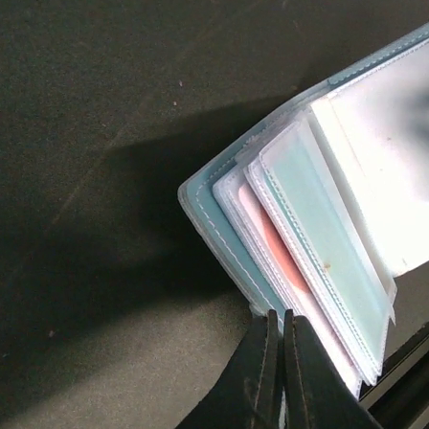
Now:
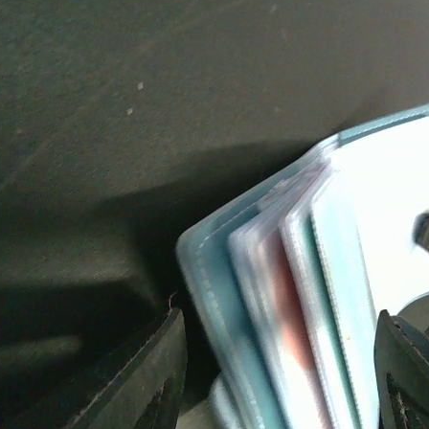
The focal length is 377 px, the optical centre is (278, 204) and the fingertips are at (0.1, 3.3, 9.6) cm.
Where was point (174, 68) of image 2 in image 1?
[205, 66]
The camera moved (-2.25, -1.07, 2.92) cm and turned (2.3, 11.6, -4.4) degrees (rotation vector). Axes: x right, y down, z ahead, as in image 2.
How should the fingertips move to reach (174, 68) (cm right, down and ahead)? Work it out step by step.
Match in image 1: (205, 66)
Lens distortion: small
With the camera's turn undone = (205, 66) rotated by (-2.3, -11.6, 4.4) degrees = (134, 67)
Parallax in x = 134 - 174 = -40 px
Pixels from centre = 134 - 278 = -144 px
Depth = (focal length × move right - pixels from centre × move ahead) / parallax = (377 × (-2.25) - (-144) × 2.92) / (-40) = (-848.25 - (-420.48)) / (-40) = -427.77 / (-40) = 10.7 cm
Right of the camera = (x - centre x) × depth / focal length = (174 - 278) × 10.7 / 377 = -3.0 cm
Down from the camera = (y - centre y) × depth / focal length = (68 - 204) × 10.7 / 377 = -3.9 cm
Offset = (right, down, depth) - fingertips = (-3.0, -3.9, 10.7) - (0.1, 3.3, 9.6) = (-3.1, -7.2, 1.1) cm
Between the fingers? no
